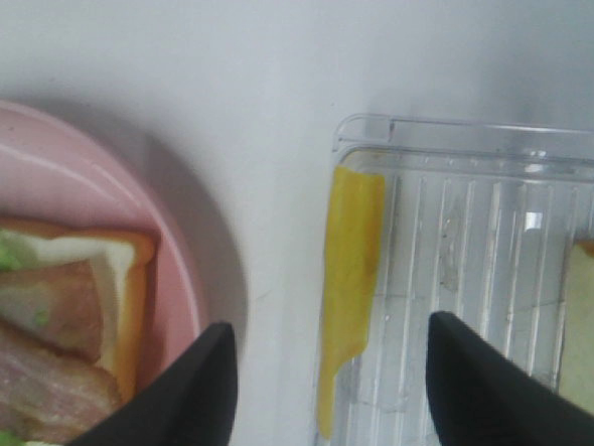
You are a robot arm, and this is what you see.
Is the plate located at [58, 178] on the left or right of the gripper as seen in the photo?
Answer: left
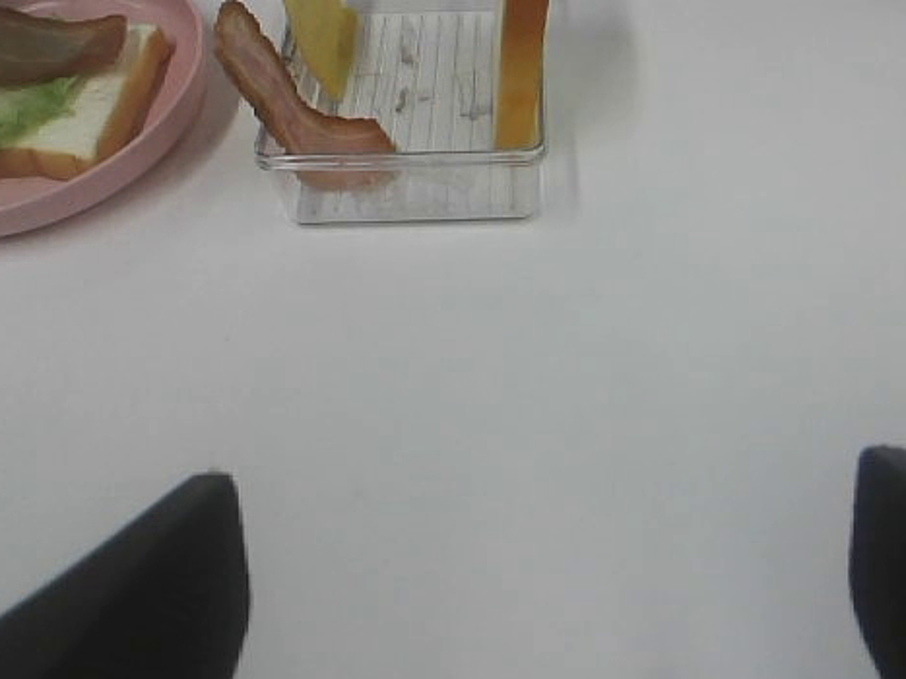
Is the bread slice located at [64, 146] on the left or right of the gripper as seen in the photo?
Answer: left
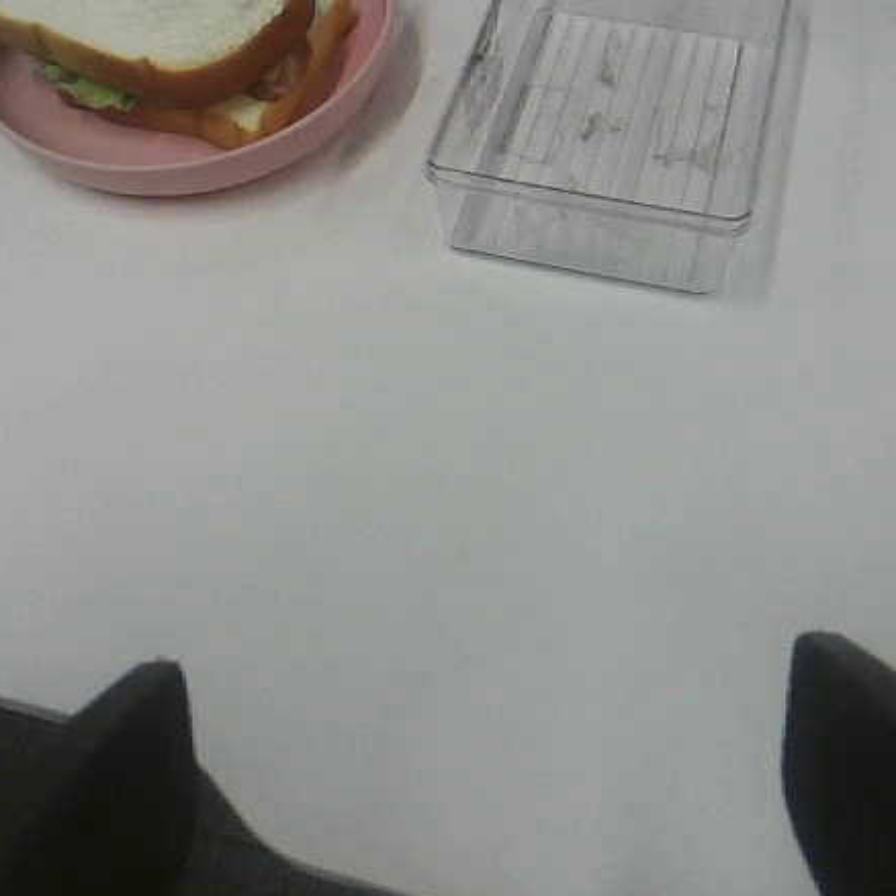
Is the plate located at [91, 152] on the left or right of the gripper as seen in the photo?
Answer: left
